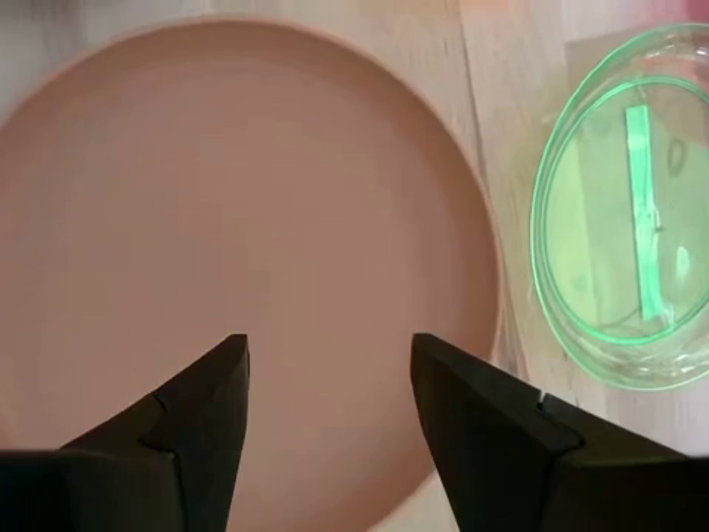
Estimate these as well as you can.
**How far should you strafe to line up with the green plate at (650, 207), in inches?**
Right by 6.0 inches.

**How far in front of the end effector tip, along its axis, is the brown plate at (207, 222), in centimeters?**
5.9 centimeters.

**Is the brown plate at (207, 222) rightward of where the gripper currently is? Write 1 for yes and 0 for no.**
0

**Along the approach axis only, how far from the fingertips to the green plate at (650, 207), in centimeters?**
11.6 centimeters.

